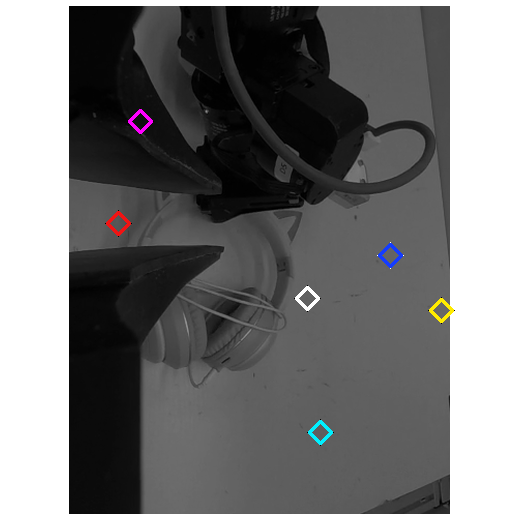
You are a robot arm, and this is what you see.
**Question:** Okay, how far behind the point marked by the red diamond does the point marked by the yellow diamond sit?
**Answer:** Estimated 26 cm.

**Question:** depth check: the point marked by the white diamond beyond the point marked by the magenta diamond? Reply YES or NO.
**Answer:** YES

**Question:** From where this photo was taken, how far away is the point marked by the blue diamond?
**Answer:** Depth: 62 cm.

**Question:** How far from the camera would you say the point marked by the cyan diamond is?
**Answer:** Estimated at 52 cm.

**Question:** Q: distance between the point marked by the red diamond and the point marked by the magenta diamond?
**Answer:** The distance is about 35 cm.

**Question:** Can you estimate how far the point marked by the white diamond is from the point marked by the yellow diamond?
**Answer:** 28 cm or so.

